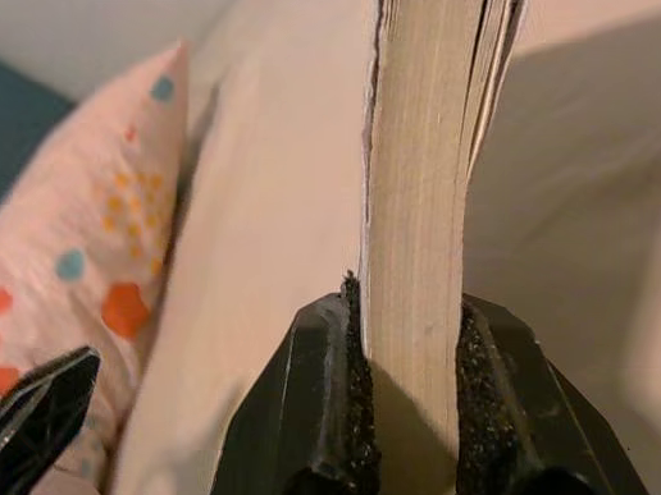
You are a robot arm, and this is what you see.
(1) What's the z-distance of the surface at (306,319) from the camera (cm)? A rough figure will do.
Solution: 8 centimeters
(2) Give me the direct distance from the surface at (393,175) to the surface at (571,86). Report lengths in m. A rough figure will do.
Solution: 0.17 meters
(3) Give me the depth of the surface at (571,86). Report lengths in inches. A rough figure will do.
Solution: 8 inches
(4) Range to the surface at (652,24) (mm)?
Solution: 188 millimeters
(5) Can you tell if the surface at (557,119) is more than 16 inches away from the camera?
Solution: no
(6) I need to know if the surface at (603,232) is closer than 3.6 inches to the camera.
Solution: no
